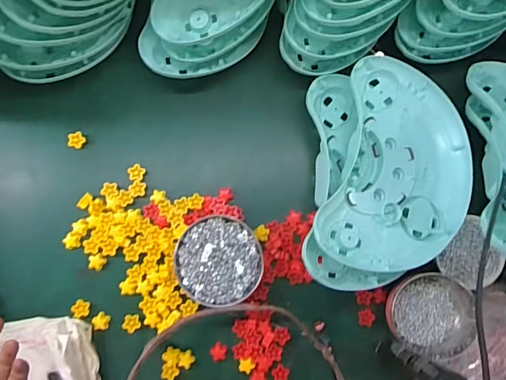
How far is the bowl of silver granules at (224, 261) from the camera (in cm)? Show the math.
Edge pixels: (218, 214), (218, 307)
Real size ≈ 14.5 cm
Size in pixels = 307 - 214 = 93 px
Focal length ≈ 420 px
Distance = focal length × real size / size in pixels = 420 × 14.5 / 93 = 65.5 cm
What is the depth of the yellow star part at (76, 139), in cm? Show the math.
Edge pixels: (67, 140), (87, 140)
Real size ≈ 3.3 cm
Size in pixels = 87 - 67 = 20 px
Distance = focal length × real size / size in pixels = 420 × 3.3 / 20 = 69.3 cm
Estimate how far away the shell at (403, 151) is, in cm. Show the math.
Edge pixels: (392, 57), (392, 273)
Real size ≈ 33.5 cm
Size in pixels = 273 - 57 = 216 px
Distance = focal length × real size / size in pixels = 420 × 33.5 / 216 = 65.1 cm
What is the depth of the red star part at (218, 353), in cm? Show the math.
Edge pixels: (218, 342), (218, 361)
Real size ≈ 3.1 cm
Size in pixels = 361 - 342 = 19 px
Distance = focal length × real size / size in pixels = 420 × 3.1 / 19 = 68.5 cm
